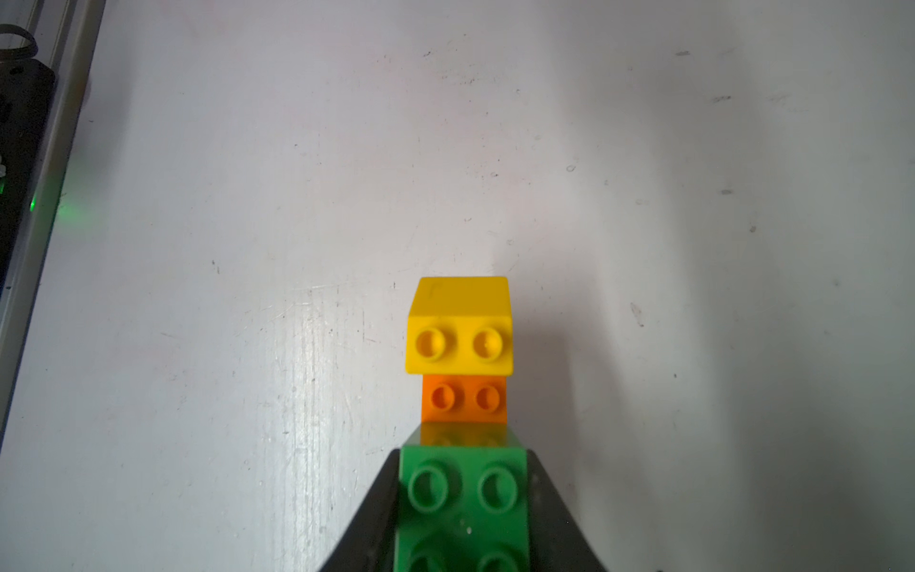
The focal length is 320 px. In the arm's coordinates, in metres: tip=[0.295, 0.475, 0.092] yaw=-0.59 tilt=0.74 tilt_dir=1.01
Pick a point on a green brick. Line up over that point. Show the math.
Green brick: pixel (463, 499)
Spot straight below the gripper: (460, 466)
Offset right in the image ≈ 0.002 m
Offset up in the image ≈ -0.002 m
Image right, in the arm's axes = (cos(yaw), sin(yaw)) = (cos(-0.59), sin(-0.59)) = (0.831, -0.556)
Image up, in the arm's axes = (-sin(yaw), cos(yaw)) = (0.556, 0.831)
Move = offset right × image right + offset up × image up = 0.002 × (0.831, -0.556) + (-0.002) × (0.556, 0.831) = (0.001, -0.003) m
New position = tip + move = (0.295, 0.475) + (0.001, -0.003) = (0.296, 0.472) m
Distance to move = √(0.001² + (-0.003)²) = 0.003 m
Lined up before moving (within 0.02 m)? 0.003 < 0.02, so yes
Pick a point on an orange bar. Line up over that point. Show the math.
Orange bar: pixel (465, 399)
Spot straight below the gripper: (460, 466)
Offset right in the image ≈ 0.002 m
Offset up in the image ≈ 0.017 m
Image right, in the arm's axes = (cos(yaw), sin(yaw)) = (cos(-0.59), sin(-0.59)) = (0.831, -0.556)
Image up, in the arm's axes = (-sin(yaw), cos(yaw)) = (0.556, 0.831)
Move = offset right × image right + offset up × image up = 0.002 × (0.831, -0.556) + 0.017 × (0.556, 0.831) = (0.011, 0.013) m
New position = tip + move = (0.295, 0.475) + (0.011, 0.013) = (0.306, 0.488) m
Distance to move = √(0.011² + 0.013²) = 0.017 m
Lined up before moving (within 0.02 m)? 0.017 < 0.02, so yes
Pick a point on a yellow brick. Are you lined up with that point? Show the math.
Yellow brick: pixel (458, 322)
Spot straight below the gripper: (460, 466)
Offset right in the image ≈ 0.000 m
Offset up in the image ≈ 0.037 m
Image right, in the arm's axes = (cos(yaw), sin(yaw)) = (cos(-0.59), sin(-0.59)) = (0.831, -0.556)
Image up, in the arm's axes = (-sin(yaw), cos(yaw)) = (0.556, 0.831)
Move = offset right × image right + offset up × image up = 0.000 × (0.831, -0.556) + 0.037 × (0.556, 0.831) = (0.021, 0.031) m
New position = tip + move = (0.295, 0.475) + (0.021, 0.031) = (0.316, 0.506) m
Distance to move = √(0.021² + 0.031²) = 0.037 m
Lined up (within 0.02 m)? 0.037 ≥ 0.02, so no
